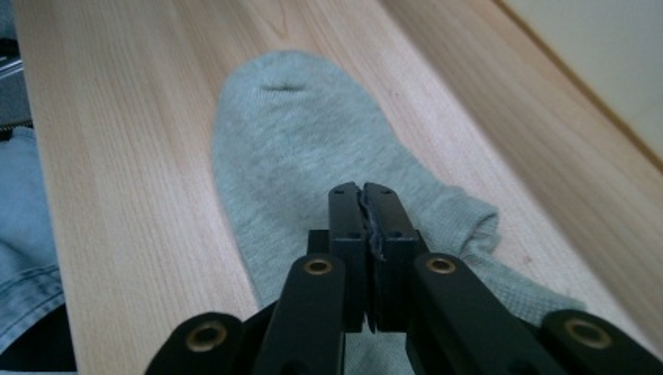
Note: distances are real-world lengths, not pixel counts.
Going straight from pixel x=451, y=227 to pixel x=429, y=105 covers 6 centimeters.
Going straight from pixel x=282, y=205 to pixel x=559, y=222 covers 10 centimeters.
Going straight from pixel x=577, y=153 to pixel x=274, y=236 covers 12 centimeters.
